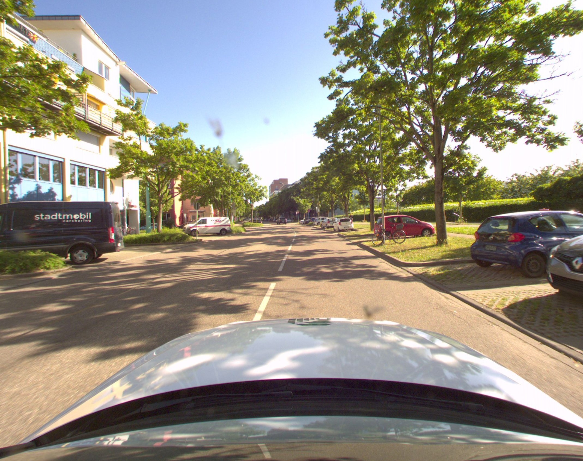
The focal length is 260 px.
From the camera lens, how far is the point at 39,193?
1850 centimetres

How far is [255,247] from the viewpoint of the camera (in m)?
14.8

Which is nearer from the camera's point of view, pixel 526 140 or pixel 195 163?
pixel 526 140

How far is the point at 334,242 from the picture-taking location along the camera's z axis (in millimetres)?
16223

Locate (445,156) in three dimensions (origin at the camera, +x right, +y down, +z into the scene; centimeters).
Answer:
(680, -319, 1112)

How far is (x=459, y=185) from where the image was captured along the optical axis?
2056 cm

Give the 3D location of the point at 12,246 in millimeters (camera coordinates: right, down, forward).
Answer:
(-9848, 520, 10023)

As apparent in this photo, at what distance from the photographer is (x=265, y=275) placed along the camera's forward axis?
735cm

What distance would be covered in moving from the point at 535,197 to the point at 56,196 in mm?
34858

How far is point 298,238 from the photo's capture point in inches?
780

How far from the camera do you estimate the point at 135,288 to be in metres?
6.66

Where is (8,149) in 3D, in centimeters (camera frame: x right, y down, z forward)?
(-1659, -475, 1635)

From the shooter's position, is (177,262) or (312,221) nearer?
(177,262)

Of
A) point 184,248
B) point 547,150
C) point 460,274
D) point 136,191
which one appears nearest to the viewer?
point 460,274

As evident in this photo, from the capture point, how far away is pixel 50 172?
19281mm

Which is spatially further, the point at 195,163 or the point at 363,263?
the point at 195,163

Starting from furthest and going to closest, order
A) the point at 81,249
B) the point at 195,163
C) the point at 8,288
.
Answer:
the point at 195,163 > the point at 81,249 > the point at 8,288

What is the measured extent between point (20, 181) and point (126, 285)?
17.0 meters

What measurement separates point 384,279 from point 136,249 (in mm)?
14889

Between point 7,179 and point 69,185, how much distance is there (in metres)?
4.18

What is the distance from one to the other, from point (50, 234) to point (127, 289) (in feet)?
20.9

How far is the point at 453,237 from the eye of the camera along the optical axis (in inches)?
500

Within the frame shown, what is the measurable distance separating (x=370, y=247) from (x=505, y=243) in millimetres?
6517
